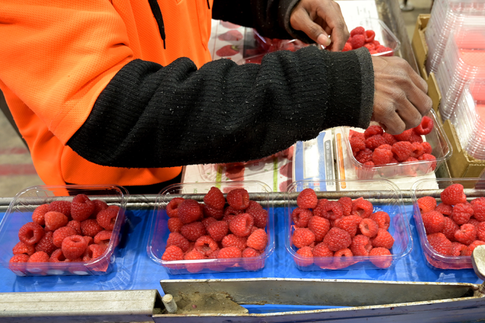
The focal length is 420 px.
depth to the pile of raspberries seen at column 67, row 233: 49cm
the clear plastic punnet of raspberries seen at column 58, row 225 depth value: 50cm
